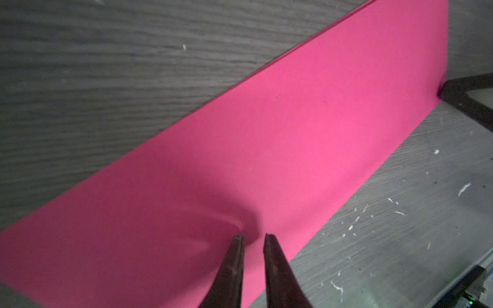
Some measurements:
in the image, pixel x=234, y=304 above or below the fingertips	below
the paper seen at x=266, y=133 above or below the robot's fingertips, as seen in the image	above
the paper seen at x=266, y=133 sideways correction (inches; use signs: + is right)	+0.3
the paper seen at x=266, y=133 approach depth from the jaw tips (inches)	0.8
